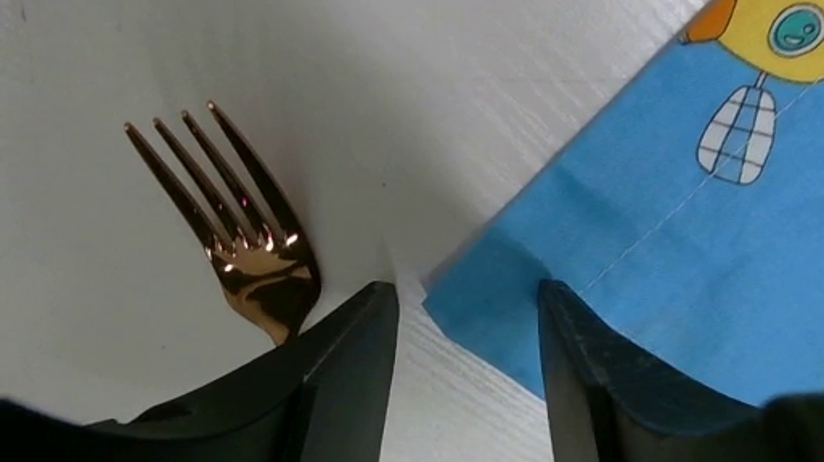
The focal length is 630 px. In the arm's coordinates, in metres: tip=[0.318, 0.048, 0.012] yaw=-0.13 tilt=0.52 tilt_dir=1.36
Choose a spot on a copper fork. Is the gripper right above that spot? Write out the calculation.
Copper fork: pixel (261, 254)
Spot straight below the gripper: (463, 288)
Offset right in the picture ≈ -0.046 m
Offset up in the picture ≈ 0.010 m
Picture right, in the arm's axes = (cos(yaw), sin(yaw)) = (cos(-0.13), sin(-0.13)) = (0.992, -0.130)
Picture up, in the arm's axes = (-sin(yaw), cos(yaw)) = (0.130, 0.992)
Move = offset right · picture right + offset up · picture up = -0.046 · (0.992, -0.130) + 0.010 · (0.130, 0.992) = (-0.044, 0.016) m
Target = tip + move = (0.318, 0.048) + (-0.044, 0.016) = (0.274, 0.064) m
Distance to move = √((-0.044)² + 0.016²) = 0.047 m
Lined up (within 0.02 m)? 0.047 ≥ 0.02, so no
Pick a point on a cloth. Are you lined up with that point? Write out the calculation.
Cloth: pixel (775, 212)
Spot straight below the gripper: (463, 288)
Offset right in the picture ≈ 0.072 m
Offset up in the picture ≈ 0.018 m
Picture right, in the arm's axes = (cos(yaw), sin(yaw)) = (cos(-0.13), sin(-0.13)) = (0.992, -0.130)
Picture up, in the arm's axes = (-sin(yaw), cos(yaw)) = (0.130, 0.992)
Move = offset right · picture right + offset up · picture up = 0.072 · (0.992, -0.130) + 0.018 · (0.130, 0.992) = (0.074, 0.008) m
Target = tip + move = (0.318, 0.048) + (0.074, 0.008) = (0.392, 0.056) m
Distance to move = √(0.074² + 0.008²) = 0.074 m
Lined up (within 0.02 m)? 0.074 ≥ 0.02, so no
